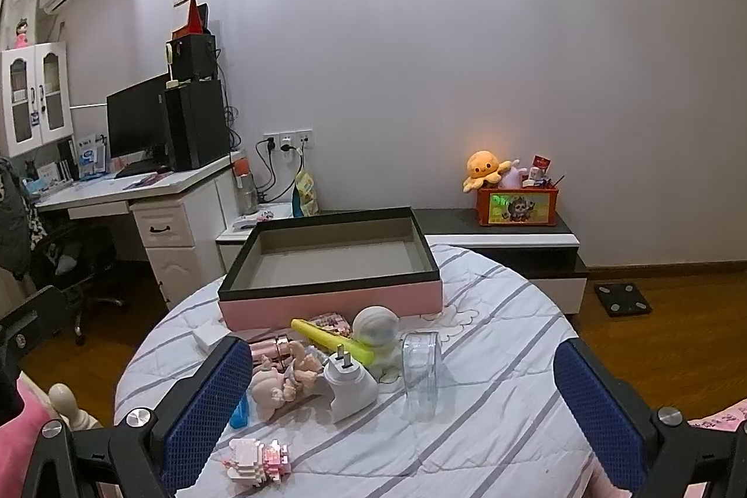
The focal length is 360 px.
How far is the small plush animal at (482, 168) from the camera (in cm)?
147.2
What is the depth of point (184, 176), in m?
1.231
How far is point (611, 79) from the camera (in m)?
1.339
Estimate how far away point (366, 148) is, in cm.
159.1
